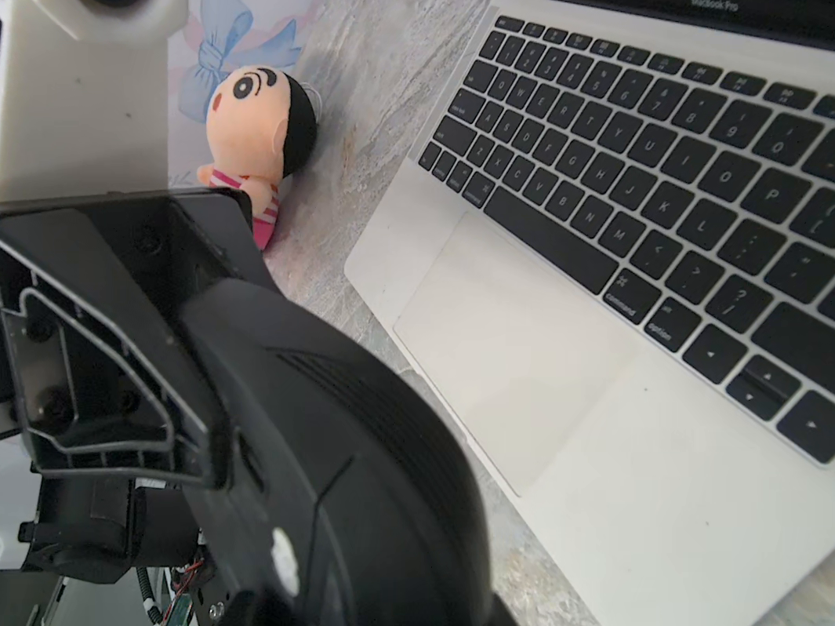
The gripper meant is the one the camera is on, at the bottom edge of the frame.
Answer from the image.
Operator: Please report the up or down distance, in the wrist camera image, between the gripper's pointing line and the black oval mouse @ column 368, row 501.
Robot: Up 33 millimeters
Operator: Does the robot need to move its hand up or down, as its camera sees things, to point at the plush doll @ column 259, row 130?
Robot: Up
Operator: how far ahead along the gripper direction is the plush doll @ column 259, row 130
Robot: 433 millimeters
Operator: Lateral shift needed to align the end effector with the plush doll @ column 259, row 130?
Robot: Left 107 millimeters
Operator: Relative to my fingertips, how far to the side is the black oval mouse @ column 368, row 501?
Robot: Left 1 millimeter
